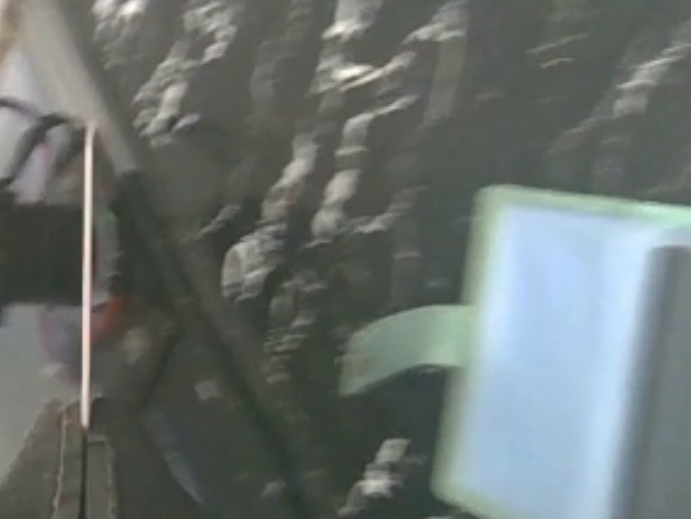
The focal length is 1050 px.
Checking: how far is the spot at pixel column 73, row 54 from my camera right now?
Its depth is about 70.2 cm.
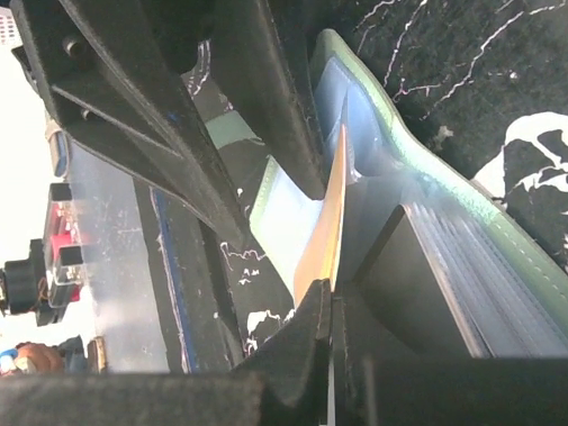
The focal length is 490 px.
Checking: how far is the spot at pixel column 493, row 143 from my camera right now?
Its depth is about 12.5 cm.
